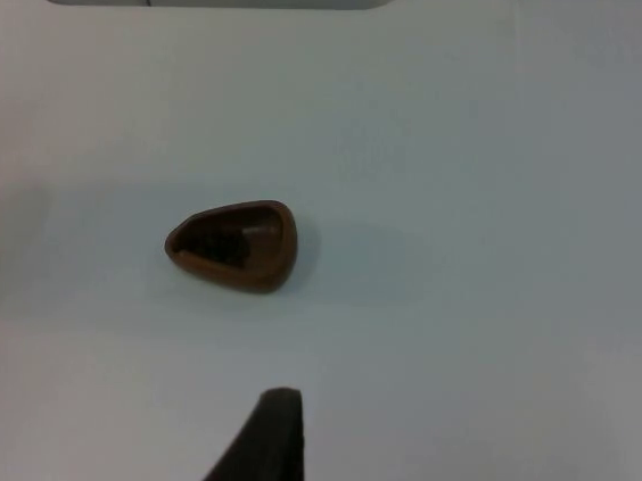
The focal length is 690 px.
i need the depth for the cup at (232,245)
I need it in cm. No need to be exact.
50
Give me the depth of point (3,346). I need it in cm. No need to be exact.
47
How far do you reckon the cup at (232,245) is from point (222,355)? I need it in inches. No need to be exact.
3
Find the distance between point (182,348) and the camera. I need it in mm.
459
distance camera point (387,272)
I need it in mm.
489
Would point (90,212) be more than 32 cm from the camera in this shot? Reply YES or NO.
YES
